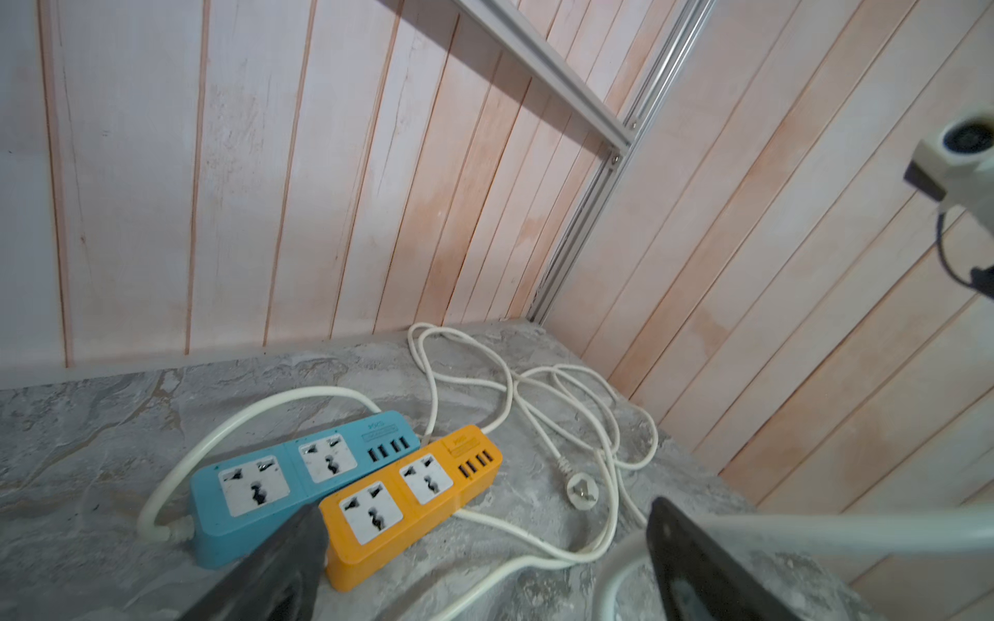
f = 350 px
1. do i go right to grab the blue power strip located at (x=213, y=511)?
no
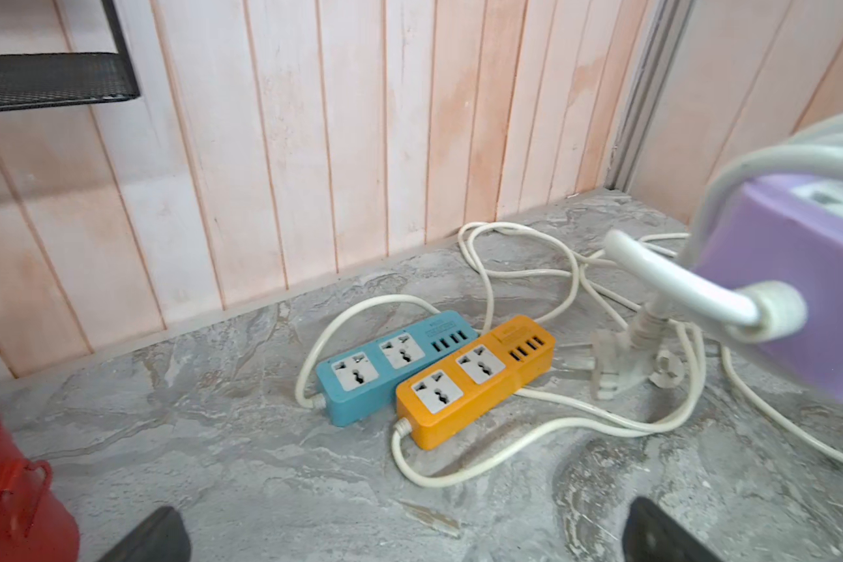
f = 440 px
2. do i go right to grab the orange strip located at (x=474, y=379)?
yes
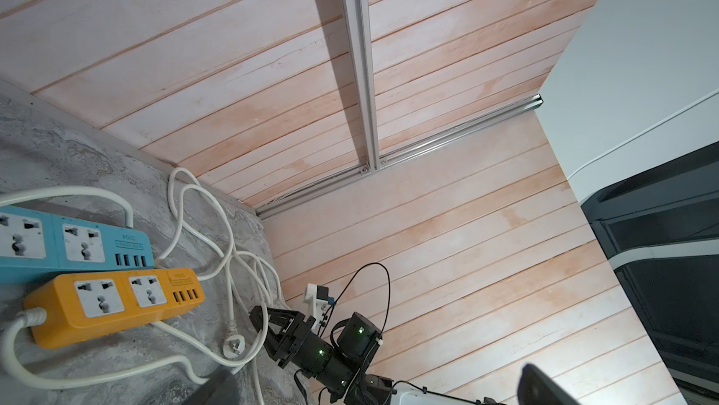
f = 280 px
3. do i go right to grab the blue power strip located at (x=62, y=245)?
no
